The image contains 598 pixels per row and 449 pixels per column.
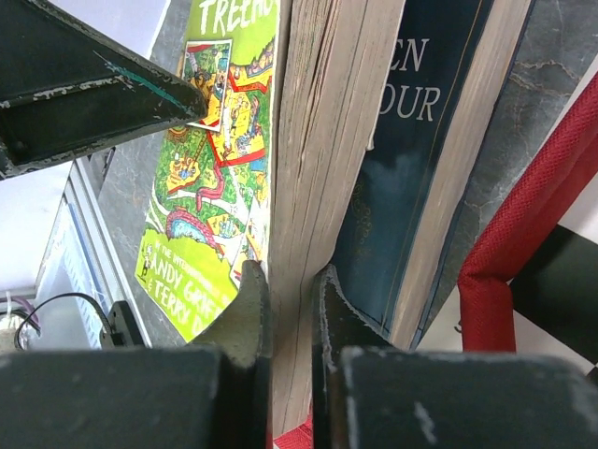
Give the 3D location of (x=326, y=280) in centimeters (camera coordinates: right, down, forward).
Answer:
(0.8, 1.7, 12.2)

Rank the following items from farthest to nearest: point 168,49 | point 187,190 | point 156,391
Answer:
point 168,49
point 187,190
point 156,391

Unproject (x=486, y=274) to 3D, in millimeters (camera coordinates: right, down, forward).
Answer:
(63, 17, 135)

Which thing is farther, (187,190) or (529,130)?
(187,190)

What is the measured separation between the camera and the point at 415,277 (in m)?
0.164

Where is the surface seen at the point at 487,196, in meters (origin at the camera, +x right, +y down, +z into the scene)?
(0.078, -0.011, 0.166)

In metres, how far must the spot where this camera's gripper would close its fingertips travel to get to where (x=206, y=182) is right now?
0.059

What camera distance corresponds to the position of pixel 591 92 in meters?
0.109

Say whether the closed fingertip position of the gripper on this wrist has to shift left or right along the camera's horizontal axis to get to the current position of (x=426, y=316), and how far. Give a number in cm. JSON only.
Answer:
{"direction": "right", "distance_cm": 5.9}

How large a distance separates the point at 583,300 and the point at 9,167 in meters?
0.208

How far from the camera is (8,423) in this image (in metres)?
0.030

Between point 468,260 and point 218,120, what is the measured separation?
0.114 meters

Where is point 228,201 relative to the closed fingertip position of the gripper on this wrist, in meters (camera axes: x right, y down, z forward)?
(-0.027, -0.027, 0.014)

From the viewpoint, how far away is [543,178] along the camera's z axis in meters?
0.117

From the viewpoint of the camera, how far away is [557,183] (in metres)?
0.123

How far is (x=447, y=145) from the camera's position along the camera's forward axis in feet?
0.498

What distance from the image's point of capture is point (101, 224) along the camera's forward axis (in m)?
0.453

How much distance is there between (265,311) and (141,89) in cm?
11.6

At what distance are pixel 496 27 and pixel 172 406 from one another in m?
0.161

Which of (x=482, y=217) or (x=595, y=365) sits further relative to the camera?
(x=482, y=217)

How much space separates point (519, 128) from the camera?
15.7 centimetres

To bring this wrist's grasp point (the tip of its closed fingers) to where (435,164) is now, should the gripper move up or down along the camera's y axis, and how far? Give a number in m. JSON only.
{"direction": "up", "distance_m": 0.040}

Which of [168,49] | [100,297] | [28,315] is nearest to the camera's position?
[168,49]

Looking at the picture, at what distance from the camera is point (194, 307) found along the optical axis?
182mm

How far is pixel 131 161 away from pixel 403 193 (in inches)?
12.49

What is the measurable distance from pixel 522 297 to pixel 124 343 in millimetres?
355

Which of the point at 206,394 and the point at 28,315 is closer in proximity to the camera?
the point at 206,394
